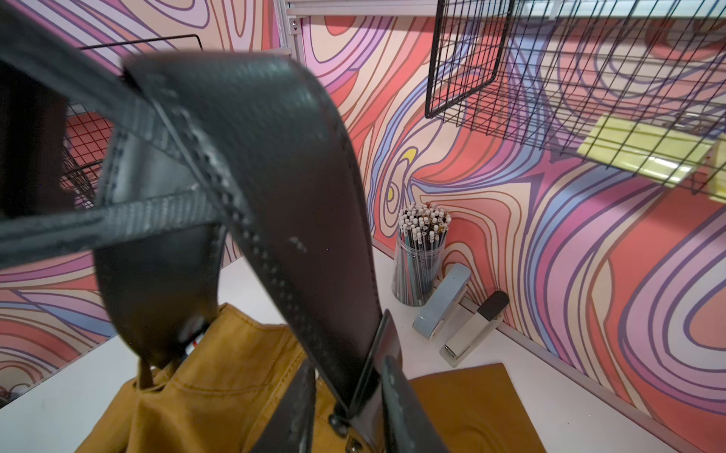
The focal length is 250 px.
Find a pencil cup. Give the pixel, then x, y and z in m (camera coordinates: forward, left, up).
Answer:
(418, 270), at (0.459, -0.122, -0.075)

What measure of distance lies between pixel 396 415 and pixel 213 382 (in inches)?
3.70

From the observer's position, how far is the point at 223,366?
4.81 inches

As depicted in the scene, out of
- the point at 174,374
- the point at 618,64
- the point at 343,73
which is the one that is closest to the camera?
the point at 174,374

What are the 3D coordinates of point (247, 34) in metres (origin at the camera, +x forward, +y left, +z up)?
(0.506, 0.206, 0.358)

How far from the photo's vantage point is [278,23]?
0.532 m

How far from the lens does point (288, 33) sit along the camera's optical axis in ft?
1.760

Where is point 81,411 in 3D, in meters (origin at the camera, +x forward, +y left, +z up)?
(0.407, 0.433, -0.279)

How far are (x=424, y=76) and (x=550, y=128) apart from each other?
0.195 m

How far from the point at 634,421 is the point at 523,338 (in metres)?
0.157

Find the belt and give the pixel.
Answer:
[274, 177]

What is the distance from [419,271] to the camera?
1.505ft

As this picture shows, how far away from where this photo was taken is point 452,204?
48.0 centimetres

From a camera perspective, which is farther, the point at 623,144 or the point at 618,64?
the point at 618,64

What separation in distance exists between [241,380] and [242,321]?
0.095ft

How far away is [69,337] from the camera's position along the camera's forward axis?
0.483m

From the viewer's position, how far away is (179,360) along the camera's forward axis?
0.409 feet

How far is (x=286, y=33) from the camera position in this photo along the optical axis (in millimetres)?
539

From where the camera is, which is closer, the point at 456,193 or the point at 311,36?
the point at 456,193
